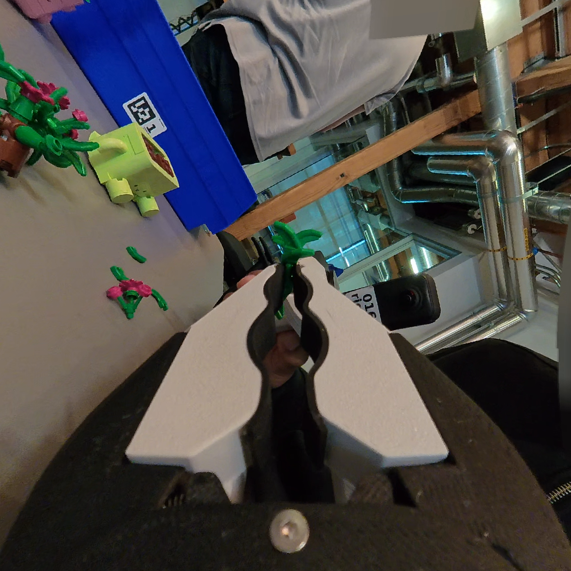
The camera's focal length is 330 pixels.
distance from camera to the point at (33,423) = 10 cm
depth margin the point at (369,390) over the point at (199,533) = 3 cm
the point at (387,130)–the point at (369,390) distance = 442 cm
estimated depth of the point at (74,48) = 36 cm
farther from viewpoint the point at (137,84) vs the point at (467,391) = The point at (137,84)
